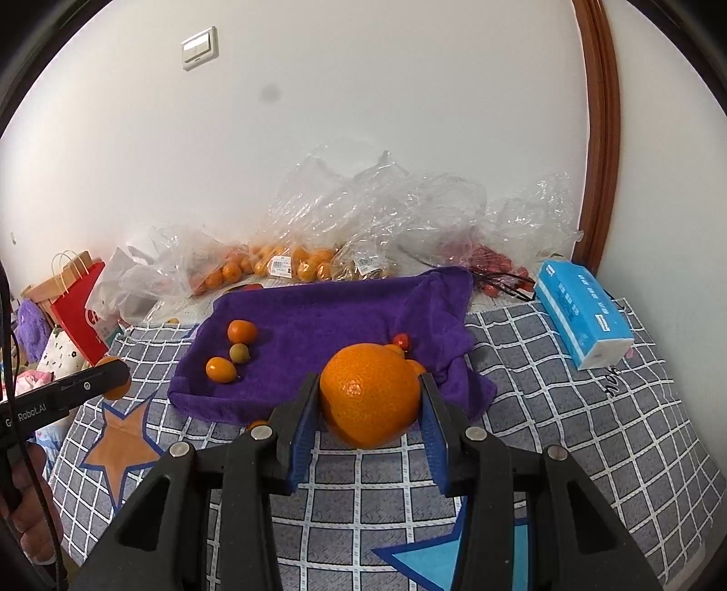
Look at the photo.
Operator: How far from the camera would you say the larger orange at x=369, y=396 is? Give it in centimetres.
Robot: It's roughly 9.4 cm from the lens.
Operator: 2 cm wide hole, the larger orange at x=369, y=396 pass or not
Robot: No.
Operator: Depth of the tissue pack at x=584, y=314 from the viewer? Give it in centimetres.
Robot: Depth: 25.8 cm.
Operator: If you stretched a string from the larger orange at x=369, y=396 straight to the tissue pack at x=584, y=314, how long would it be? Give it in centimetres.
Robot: Close to 30.3 cm.
